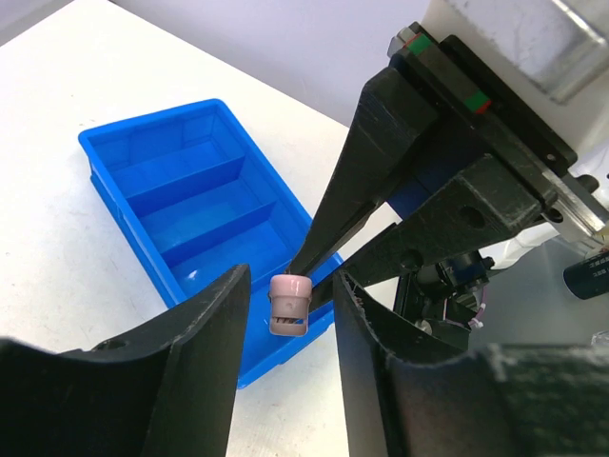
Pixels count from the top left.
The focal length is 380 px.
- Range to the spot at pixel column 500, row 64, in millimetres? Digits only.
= 97
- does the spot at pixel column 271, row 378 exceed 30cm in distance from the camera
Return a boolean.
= True
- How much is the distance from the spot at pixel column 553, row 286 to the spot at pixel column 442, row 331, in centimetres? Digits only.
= 32.7
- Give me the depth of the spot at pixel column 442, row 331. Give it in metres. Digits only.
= 0.569
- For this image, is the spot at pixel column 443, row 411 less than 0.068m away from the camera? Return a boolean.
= True
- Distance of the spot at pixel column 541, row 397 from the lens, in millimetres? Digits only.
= 30
